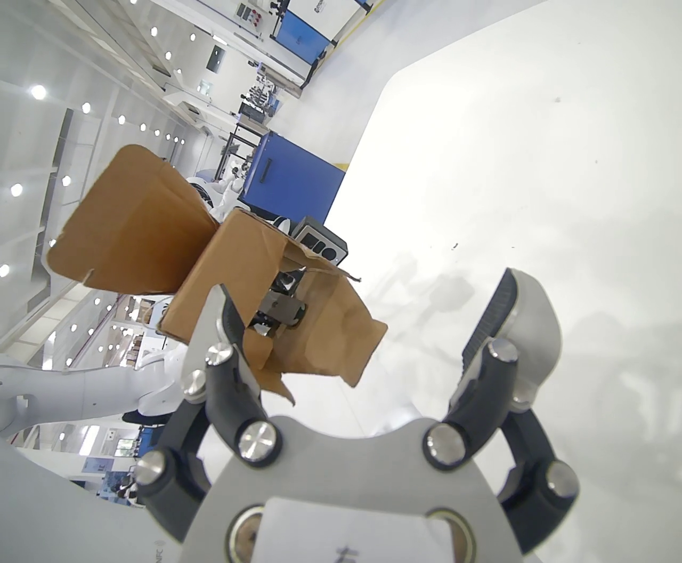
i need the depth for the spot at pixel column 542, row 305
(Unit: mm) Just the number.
79
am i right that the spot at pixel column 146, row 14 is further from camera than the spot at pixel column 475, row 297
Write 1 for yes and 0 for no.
1
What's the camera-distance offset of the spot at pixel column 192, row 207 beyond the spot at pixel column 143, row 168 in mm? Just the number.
25
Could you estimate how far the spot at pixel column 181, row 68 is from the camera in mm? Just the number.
5194
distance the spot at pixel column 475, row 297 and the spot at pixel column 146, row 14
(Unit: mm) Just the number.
6948
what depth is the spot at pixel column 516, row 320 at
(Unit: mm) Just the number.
79
